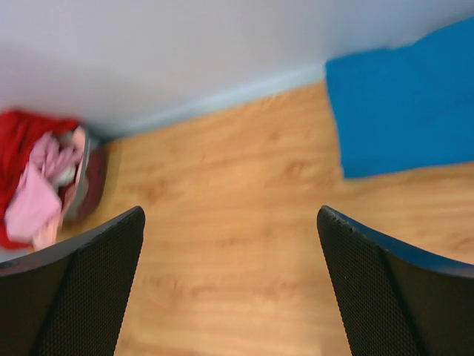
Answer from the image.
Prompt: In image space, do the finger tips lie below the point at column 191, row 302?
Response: no

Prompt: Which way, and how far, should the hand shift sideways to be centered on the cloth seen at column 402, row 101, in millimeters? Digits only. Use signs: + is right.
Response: +232

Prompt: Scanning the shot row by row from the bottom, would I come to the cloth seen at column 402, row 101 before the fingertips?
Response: no

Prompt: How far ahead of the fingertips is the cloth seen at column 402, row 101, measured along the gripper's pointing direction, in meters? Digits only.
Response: 0.250

